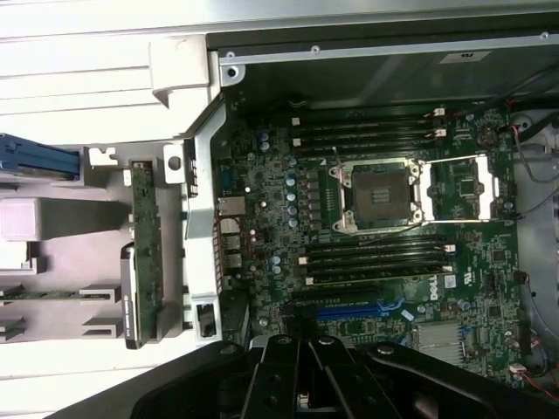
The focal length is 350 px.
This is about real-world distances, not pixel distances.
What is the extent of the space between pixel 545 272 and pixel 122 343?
470 millimetres

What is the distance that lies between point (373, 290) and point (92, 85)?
367 millimetres

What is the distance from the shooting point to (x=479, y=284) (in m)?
0.358

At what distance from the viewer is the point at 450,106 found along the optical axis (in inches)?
13.54

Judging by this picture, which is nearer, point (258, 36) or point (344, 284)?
point (258, 36)

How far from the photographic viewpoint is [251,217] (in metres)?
0.350

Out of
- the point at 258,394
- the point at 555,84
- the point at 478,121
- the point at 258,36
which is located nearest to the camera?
the point at 258,394

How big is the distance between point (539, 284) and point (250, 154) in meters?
0.346

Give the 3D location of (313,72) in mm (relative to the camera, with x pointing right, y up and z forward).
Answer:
(24, 98, 236)

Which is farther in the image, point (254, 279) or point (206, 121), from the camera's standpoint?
point (254, 279)

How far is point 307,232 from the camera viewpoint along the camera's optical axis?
0.352 metres

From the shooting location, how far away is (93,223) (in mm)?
304

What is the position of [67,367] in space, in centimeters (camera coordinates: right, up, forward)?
(-23.0, -16.9, 37.2)

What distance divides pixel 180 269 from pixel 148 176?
108 mm

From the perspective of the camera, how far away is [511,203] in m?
0.355

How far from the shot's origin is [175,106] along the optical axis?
20.4 centimetres

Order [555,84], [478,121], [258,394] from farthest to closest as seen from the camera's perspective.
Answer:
[478,121] → [555,84] → [258,394]

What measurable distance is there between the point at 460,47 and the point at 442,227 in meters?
0.199

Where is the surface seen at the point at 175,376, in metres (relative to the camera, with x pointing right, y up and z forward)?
(-0.026, -0.041, 0.086)

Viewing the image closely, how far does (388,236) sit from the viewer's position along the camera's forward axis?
351 mm

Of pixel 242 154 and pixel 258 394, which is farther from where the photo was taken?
pixel 242 154

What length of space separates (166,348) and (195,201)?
23.1 cm

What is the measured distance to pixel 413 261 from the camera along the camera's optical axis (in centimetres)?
35.0
